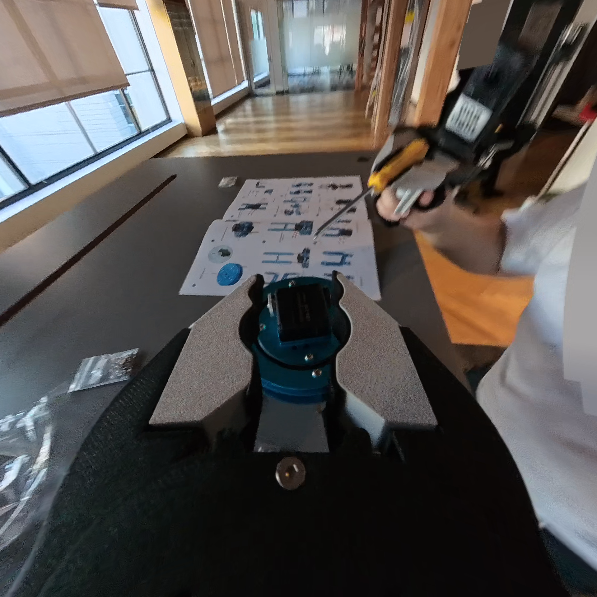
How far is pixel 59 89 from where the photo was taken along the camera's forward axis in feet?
10.484

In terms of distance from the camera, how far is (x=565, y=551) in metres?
0.270

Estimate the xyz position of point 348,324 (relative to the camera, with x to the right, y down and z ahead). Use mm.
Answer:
(20, 10, 95)

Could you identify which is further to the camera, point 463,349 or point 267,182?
point 463,349

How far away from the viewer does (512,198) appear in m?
2.912

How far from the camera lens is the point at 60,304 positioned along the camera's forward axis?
36.4cm

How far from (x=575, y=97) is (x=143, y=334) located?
6380mm

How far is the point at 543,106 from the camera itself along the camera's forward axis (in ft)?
12.385

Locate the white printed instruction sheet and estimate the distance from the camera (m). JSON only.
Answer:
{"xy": [284, 239], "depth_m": 0.422}

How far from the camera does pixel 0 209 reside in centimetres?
272.9

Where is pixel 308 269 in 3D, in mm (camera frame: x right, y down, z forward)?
(16, -43, 378)

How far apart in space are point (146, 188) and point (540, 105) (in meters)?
5.781

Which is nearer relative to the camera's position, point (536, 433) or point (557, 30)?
point (536, 433)

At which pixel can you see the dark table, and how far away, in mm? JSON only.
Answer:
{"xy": [97, 274], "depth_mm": 408}

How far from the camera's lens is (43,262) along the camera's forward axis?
44.3cm

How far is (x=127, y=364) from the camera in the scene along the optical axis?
0.932 feet

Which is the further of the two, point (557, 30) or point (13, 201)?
point (557, 30)

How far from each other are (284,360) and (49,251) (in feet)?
1.781

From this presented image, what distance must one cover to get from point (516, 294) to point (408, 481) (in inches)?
95.57
